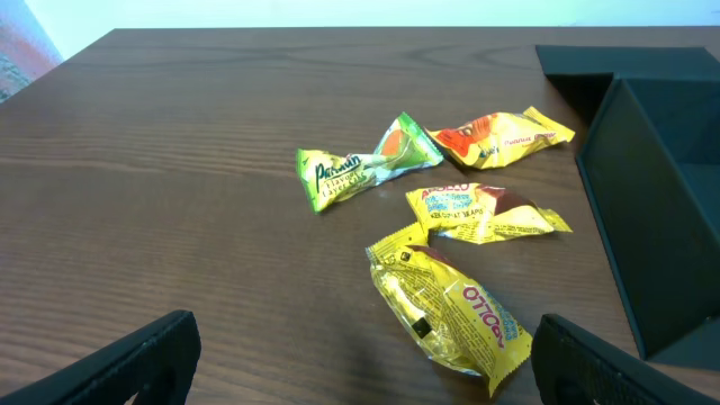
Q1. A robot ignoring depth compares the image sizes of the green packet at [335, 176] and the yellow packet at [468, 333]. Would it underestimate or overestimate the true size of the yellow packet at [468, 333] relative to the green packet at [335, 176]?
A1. overestimate

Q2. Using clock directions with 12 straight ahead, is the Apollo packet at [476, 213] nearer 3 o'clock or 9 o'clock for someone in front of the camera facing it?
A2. 9 o'clock

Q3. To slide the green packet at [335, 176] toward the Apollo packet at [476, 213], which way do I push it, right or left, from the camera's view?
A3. right

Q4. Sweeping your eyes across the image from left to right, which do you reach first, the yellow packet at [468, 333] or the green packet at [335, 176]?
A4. the green packet

